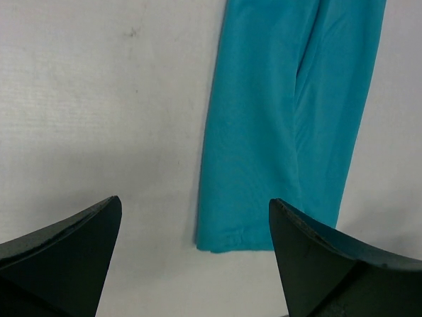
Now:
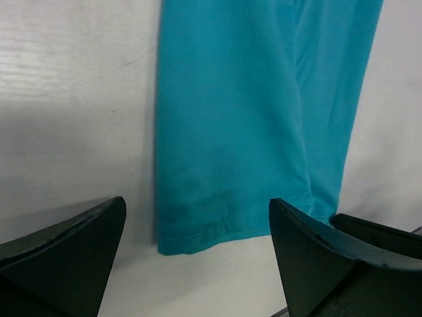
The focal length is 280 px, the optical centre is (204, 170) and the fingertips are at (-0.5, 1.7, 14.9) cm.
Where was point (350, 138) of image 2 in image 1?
[345, 186]
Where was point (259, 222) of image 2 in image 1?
[266, 238]
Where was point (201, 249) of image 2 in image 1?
[223, 251]
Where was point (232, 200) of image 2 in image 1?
[246, 220]
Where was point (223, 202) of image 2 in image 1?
[240, 221]
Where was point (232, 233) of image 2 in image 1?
[246, 244]
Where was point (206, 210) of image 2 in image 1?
[228, 224]
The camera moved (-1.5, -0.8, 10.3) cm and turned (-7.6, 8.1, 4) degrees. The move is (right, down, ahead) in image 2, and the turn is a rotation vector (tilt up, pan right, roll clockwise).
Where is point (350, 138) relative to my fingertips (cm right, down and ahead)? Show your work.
Same point in image 1: (345, 186)
Lens distortion: small
With the camera's turn undone = (345, 186) rotated by (7.6, -8.1, -4) degrees = (298, 141)
Disparity in x = 298 − 350 = -52 px
Pixels from centre = 298 − 204 = 94 px
Depth = (focal length × move right − pixels from centre × move ahead) / disparity = (280 × (-1.5) − 94 × 10.3) / (-52) = (-420 − 968.2) / (-52) = -1388.2 / (-52) = 26.7 cm
Right of the camera = (x − centre x) × depth / focal length = (350 − 204) × 26.7 / 280 = 13.9 cm
Down from the camera = (y − centre y) × depth / focal length = (138 − 170) × 26.7 / 280 = -3.1 cm
Offset = (right, down, depth) − fingertips = (13.9, -3.1, 26.7) − (-0.5, 1.7, 14.9) = (14.4, -4.8, 11.8) cm
Would closing now pinch that exact spot? no
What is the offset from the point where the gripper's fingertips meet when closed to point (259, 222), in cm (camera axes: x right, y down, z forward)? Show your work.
Same point in image 1: (266, 238)
Lens distortion: small
With the camera's turn undone = (266, 238) rotated by (7.6, -8.1, -4) degrees = (228, 196)
Disparity in x = 228 − 259 = -31 px
Pixels from centre = 228 − 204 = 24 px
Depth = (focal length × move right − pixels from centre × move ahead) / disparity = (280 × (-1.5) − 24 × 10.3) / (-31) = (-420 − 247.2) / (-31) = -667.2 / (-31) = 21.5 cm
Right of the camera = (x − centre x) × depth / focal length = (259 − 204) × 21.5 / 280 = 4.2 cm
Down from the camera = (y − centre y) × depth / focal length = (222 − 170) × 21.5 / 280 = 4.0 cm
Offset = (right, down, depth) − fingertips = (4.2, 4.0, 21.5) − (-0.5, 1.7, 14.9) = (4.7, 2.3, 6.6) cm
Would closing now pinch that exact spot? no
